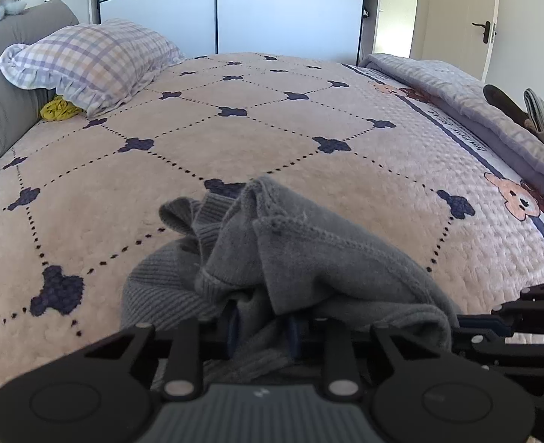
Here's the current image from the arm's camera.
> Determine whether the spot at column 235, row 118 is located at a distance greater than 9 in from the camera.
Yes.
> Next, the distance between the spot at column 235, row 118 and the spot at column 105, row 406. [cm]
51.2 cm.
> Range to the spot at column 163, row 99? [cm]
60.9 cm.
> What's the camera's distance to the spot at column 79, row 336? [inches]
6.6 in.
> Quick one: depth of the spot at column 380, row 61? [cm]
103.5 cm.
